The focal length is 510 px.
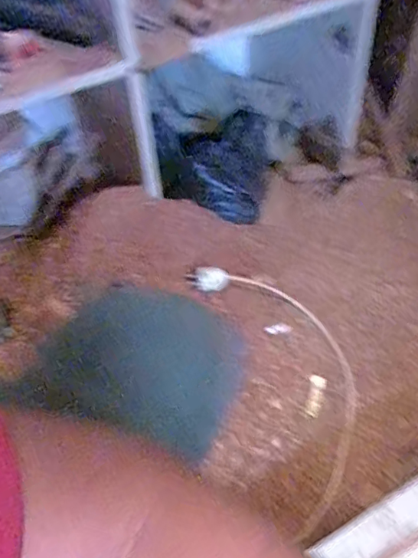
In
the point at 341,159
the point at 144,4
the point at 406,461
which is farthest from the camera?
the point at 341,159

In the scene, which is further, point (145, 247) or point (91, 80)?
point (145, 247)

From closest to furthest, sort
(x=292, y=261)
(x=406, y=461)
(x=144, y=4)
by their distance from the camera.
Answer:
(x=406, y=461), (x=144, y=4), (x=292, y=261)

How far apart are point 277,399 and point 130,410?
209mm

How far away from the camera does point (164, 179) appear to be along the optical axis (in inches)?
35.46

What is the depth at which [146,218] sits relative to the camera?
0.840m

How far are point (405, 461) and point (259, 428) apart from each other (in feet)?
0.649

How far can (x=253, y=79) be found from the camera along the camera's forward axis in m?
1.111

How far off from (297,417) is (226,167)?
0.477 metres

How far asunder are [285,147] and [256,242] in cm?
32.4

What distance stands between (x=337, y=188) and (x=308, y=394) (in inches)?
20.07

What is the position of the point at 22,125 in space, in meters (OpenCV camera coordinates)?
(-0.327, -0.269, 0.906)

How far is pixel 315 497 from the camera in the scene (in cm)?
64.0

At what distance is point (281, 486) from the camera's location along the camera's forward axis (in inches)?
25.56

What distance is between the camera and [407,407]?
2.319 feet

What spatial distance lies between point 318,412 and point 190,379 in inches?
7.47

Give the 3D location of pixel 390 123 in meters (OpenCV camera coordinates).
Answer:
(0.434, -0.371, 1.201)

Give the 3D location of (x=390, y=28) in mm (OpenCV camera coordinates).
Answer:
(441, -605, 1224)

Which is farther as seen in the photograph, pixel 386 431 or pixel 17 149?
pixel 17 149

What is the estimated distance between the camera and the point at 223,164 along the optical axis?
0.942m

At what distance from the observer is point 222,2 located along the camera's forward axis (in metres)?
0.781

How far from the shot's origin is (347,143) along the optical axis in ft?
3.679

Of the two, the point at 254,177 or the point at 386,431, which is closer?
the point at 386,431
